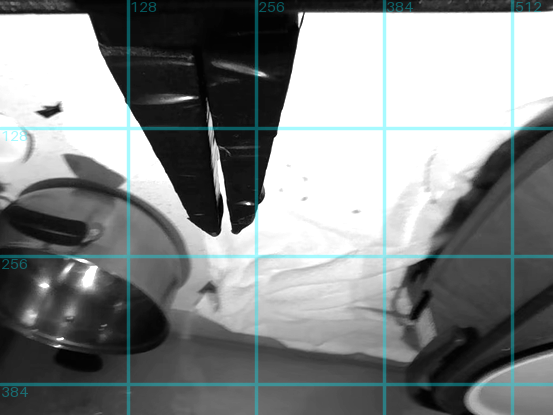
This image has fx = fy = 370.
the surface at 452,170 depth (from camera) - 14.9 in
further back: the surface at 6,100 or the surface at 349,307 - The surface at 349,307
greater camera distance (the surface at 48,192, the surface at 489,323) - The surface at 48,192
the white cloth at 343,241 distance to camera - 18.5 in
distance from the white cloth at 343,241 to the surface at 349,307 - 5.6 in
